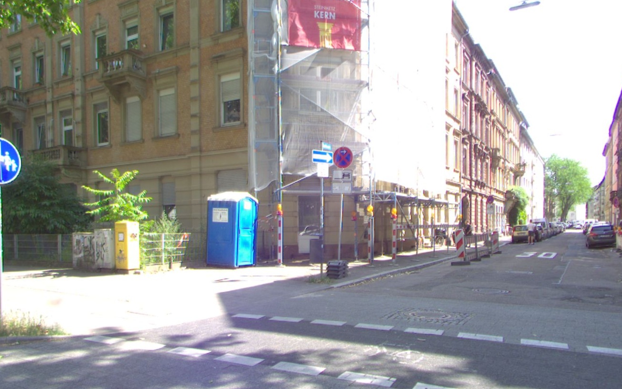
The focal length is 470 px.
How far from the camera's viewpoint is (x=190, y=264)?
13991 mm

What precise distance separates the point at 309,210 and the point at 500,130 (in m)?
40.6

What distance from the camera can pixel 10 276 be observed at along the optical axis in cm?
1223

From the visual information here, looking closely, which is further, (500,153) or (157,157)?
(500,153)

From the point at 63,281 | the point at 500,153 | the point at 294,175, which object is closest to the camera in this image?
the point at 63,281

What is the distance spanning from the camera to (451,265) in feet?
60.2

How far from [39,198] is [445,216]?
2496 centimetres

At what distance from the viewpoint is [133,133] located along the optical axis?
21955 mm

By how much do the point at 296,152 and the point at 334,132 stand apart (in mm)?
1548

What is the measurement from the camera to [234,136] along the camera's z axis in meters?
18.6

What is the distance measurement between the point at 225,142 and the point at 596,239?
2441 cm

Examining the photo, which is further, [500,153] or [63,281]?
[500,153]

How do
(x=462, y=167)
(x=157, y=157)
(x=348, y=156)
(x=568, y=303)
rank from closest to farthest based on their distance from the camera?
1. (x=568, y=303)
2. (x=348, y=156)
3. (x=157, y=157)
4. (x=462, y=167)

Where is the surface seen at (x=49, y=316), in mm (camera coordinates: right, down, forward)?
(-4175, 1864, 7183)

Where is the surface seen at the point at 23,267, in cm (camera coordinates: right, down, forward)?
(-881, 215, 1385)

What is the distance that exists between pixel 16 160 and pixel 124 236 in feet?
19.3

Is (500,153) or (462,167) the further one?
(500,153)

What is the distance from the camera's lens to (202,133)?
1941 centimetres

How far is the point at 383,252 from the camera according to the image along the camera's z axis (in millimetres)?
20762

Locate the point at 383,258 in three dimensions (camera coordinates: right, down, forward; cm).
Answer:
(294, 252, 1919)

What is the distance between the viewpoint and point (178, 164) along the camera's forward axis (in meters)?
20.2

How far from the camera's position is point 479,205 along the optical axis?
41459mm

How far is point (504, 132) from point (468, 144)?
20704 millimetres
